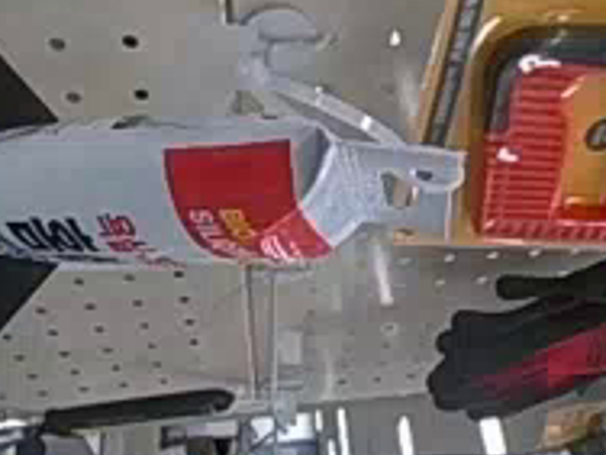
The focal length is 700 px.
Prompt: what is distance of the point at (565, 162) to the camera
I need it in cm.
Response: Approximately 24.3 centimeters.

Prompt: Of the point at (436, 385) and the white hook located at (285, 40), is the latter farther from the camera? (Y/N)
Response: N.

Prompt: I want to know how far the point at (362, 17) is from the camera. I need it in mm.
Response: 290 millimeters or so.

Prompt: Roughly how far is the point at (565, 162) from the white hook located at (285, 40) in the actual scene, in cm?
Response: 12.7 centimeters

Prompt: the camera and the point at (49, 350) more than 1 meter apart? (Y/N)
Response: N.

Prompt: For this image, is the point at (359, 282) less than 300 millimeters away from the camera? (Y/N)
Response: N.

